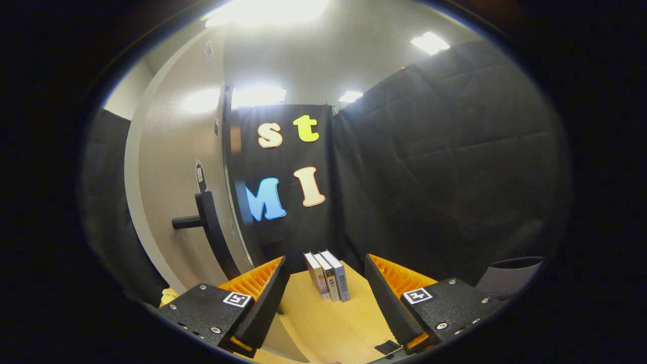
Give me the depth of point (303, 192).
Estimated at 1162 mm.
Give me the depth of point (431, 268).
Estimated at 616 mm.
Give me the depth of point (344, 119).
Estimated at 1202 mm.
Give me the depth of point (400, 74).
Estimated at 624 mm.
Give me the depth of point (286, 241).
Estimated at 1079 mm.
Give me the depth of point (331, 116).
Estimated at 1344 mm.
